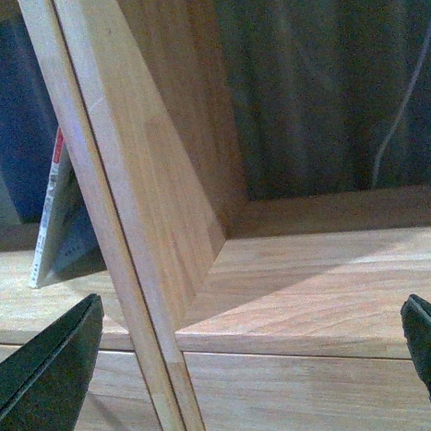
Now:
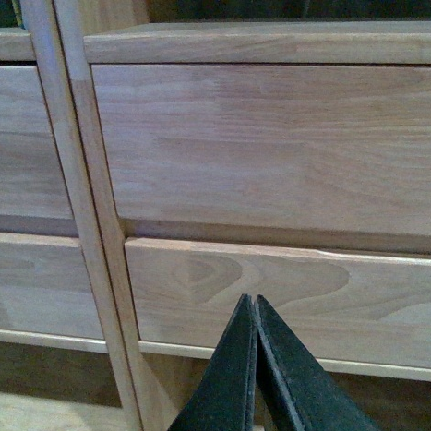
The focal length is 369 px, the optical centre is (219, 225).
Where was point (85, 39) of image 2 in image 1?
[176, 334]
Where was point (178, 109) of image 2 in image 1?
[268, 388]
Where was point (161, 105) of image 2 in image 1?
[251, 384]
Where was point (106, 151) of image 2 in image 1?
[201, 414]
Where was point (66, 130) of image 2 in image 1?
[164, 399]
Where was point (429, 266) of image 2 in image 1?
out of view
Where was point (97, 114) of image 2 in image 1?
[191, 388]
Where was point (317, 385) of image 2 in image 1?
on the gripper
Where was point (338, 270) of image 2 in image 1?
out of view
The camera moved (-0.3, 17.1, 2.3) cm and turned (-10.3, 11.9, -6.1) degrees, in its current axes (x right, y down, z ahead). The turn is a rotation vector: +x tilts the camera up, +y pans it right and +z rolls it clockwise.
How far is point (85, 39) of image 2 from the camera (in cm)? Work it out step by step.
Same point in image 1: (176, 334)
Lens distortion: small
Without the rotation = (176, 334) rotated by (10.3, -11.9, 6.1) degrees = (90, 259)
Parallax in y = 259 - 39 = 220 px
Pixels from centre = 259 - 225 = 34 px
Depth = (focal length × move down - pixels from centre × move ahead) / parallax = (369 × 17.1 - 34 × 2.3) / 220 = (6309.9 - 78.2) / 220 = 6231.7 / 220 = 28.3 cm
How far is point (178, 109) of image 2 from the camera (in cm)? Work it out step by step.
Same point in image 1: (268, 388)
Lens distortion: small
Without the rotation = (268, 388) rotated by (10.3, -11.9, 6.1) degrees = (177, 314)
Parallax in y = 314 - 109 = 205 px
Pixels from centre = 314 - 225 = 89 px
Depth = (focal length × move down - pixels from centre × move ahead) / parallax = (369 × 17.1 - 89 × 2.3) / 205 = (6309.9 - 204.7) / 205 = 6105.2 / 205 = 29.8 cm
